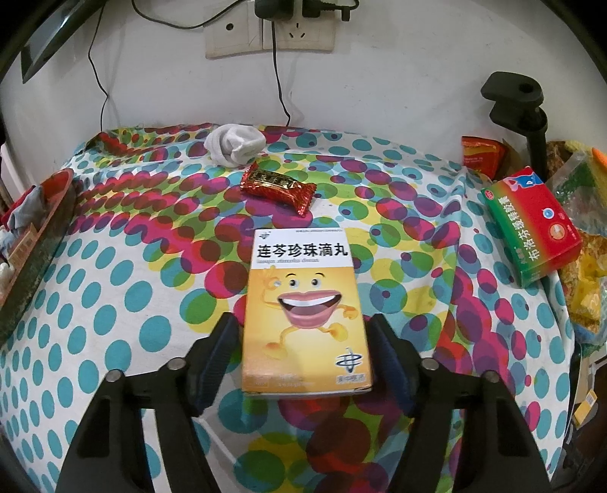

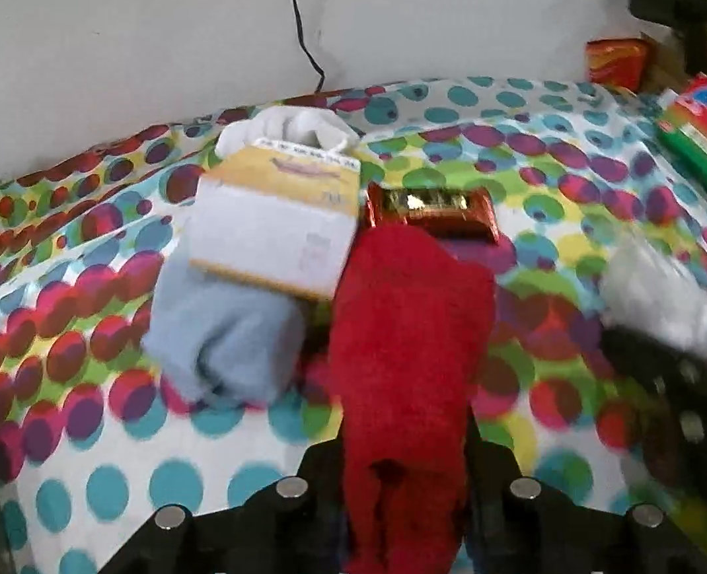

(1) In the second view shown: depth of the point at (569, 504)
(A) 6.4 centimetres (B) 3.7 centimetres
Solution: A
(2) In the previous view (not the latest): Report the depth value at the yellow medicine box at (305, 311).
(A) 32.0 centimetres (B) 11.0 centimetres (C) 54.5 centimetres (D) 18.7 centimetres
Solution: B
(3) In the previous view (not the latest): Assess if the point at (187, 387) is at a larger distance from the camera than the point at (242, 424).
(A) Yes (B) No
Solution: B
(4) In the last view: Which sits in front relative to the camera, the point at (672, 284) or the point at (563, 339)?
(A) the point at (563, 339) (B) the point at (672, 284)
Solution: B
